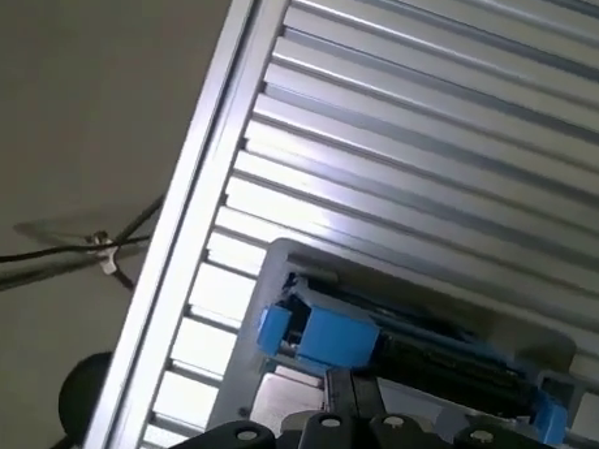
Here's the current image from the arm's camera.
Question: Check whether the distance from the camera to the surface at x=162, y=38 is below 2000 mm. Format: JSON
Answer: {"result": true}

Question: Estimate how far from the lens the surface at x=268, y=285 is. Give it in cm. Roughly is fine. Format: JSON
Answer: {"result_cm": 34}

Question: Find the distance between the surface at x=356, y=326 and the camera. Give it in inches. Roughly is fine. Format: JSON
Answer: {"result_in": 8}

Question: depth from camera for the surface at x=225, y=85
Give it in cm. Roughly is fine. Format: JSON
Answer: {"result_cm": 35}

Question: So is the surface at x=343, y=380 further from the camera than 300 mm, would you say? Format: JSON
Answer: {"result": false}

